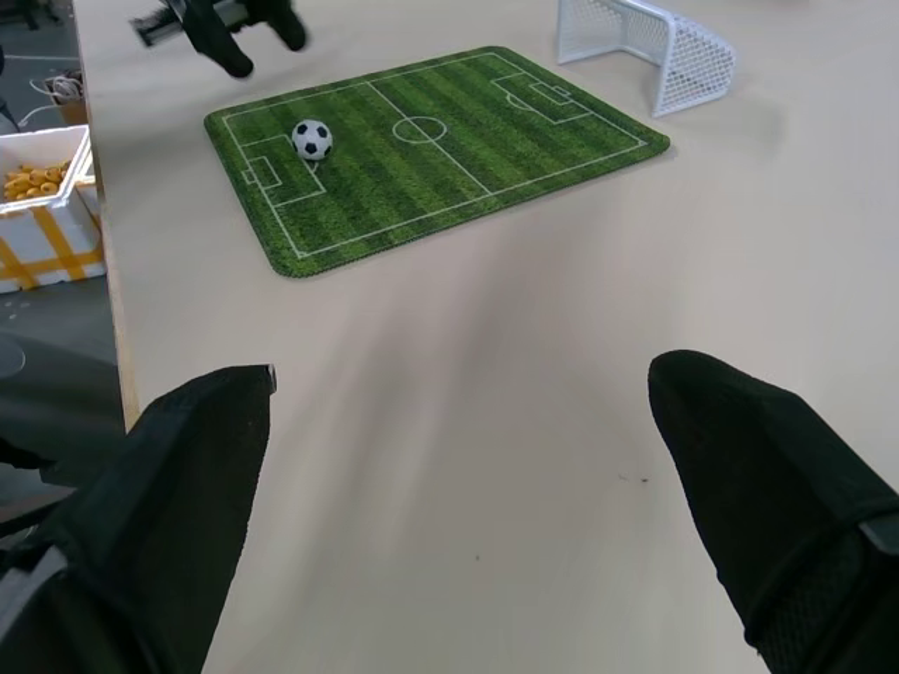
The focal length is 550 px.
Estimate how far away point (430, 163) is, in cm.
31.8
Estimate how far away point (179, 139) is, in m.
0.359
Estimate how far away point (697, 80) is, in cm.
35.0
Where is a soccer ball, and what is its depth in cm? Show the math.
Location: (311, 136)
Endpoints: (297, 125), (327, 155)
Size in the image = √((327 - 297)² + (155 - 125)²) = 42 px
Real size ≈ 2.3 cm
Depth = focal length × real size / size in the image = 550 × 2.3 / 42 = 30.1 cm
